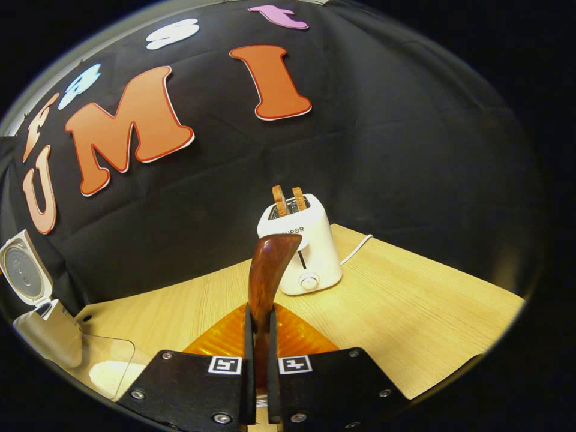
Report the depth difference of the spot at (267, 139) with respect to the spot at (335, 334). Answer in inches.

approximately 8.4 inches

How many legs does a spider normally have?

Eight

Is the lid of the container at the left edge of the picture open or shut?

Open

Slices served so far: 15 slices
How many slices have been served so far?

15 slices

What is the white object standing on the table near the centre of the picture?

A toaster

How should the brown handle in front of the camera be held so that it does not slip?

Firmly, with a steady grip

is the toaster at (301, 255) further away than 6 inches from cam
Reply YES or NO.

YES

